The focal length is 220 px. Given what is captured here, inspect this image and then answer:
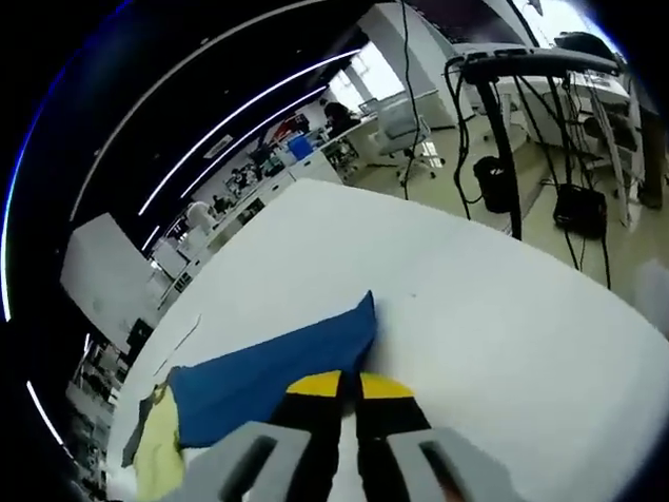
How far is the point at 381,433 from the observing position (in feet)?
0.184

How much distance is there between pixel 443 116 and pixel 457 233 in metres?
3.848

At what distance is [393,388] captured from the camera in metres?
0.087

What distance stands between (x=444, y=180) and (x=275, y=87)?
14.634 feet

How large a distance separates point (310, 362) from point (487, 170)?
1.518 meters

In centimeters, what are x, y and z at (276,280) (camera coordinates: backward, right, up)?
(-32.8, -8.8, -4.3)

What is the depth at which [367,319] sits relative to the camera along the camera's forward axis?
0.165 meters

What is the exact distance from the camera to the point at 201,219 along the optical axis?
391.3 cm

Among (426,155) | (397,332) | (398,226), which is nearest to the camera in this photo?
(397,332)

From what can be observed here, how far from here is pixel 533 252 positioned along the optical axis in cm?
11.3

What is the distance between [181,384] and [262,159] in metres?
6.244

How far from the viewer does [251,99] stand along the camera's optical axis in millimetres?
3925

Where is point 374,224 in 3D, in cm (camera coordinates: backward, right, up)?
(-27.7, 5.0, 3.4)

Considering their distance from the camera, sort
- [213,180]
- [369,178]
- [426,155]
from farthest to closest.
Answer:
[213,180] > [369,178] > [426,155]

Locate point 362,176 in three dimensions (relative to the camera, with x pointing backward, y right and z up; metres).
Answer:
(-3.237, 0.422, 1.136)

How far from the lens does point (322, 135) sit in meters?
2.274

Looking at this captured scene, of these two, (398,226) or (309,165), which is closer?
(398,226)

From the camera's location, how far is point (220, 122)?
12.864ft

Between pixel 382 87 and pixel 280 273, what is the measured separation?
500.5 centimetres

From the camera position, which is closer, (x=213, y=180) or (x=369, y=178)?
(x=369, y=178)

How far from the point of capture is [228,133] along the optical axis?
5026 millimetres

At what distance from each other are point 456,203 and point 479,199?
194 mm
